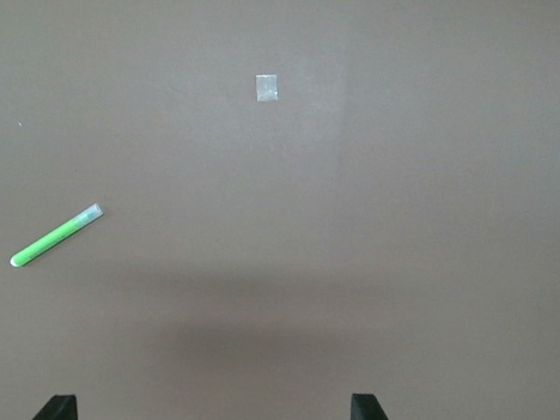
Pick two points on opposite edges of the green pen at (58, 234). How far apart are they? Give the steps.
Actual size ≈ 13.6 cm
Endpoints: (12, 264), (100, 208)
Apparent size = √((100 - 12)² + (264 - 208)²) = 104 px
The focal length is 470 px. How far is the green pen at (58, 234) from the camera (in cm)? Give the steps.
Distance = focal length × actual size / apparent size = 470 × 13.6 / 104 = 61.5 cm
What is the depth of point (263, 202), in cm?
56.2
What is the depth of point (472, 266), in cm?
55.8
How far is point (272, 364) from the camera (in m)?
0.586
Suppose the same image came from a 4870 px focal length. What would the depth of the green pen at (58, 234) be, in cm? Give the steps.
Distance = focal length × actual size / apparent size = 4870 × 13.6 / 104 = 636.8 cm
